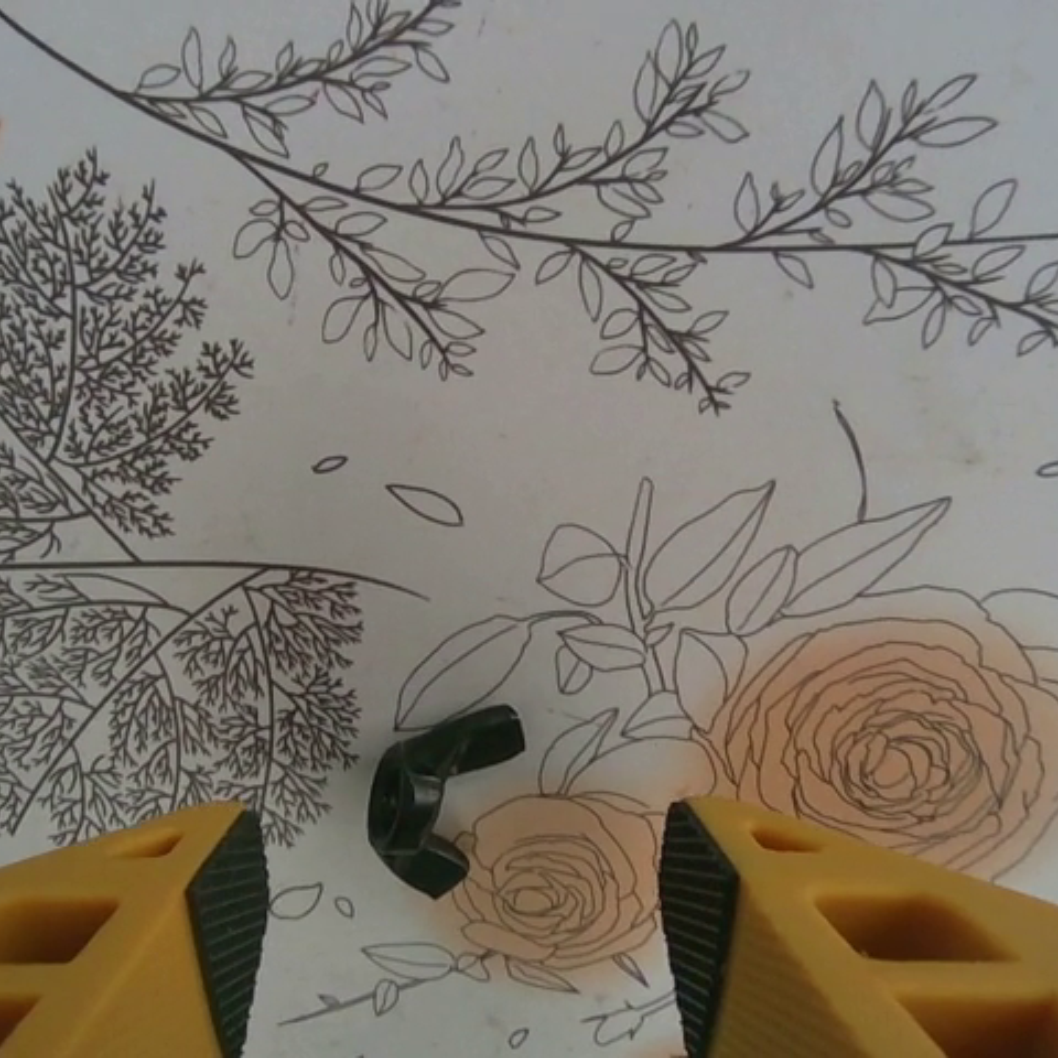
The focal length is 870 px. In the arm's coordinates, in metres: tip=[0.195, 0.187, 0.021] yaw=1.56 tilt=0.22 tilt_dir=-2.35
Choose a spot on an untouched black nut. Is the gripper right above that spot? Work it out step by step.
Untouched black nut: pixel (433, 799)
Going straight down, the gripper lands at: (480, 784)
Offset right in the picture ≈ -0.005 m
Offset up in the picture ≈ 0.002 m
Picture right, in the arm's axes = (cos(yaw), sin(yaw)) = (cos(1.56), sin(1.56)) = (0.011, 1.000)
Picture up, in the arm's axes = (-sin(yaw), cos(yaw)) = (-1.000, 0.011)
Move = offset right × picture right + offset up × picture up = -0.005 × (0.011, 1.000) + 0.002 × (-1.000, 0.011) = (-0.002, -0.005) m
New position = tip + move = (0.195, 0.187) + (-0.002, -0.005) = (0.193, 0.182) m
Length of the move = √((-0.002)² + (-0.005)²) = 0.005 m
Lined up (within 0.02 m)? 0.005 < 0.02, so yes
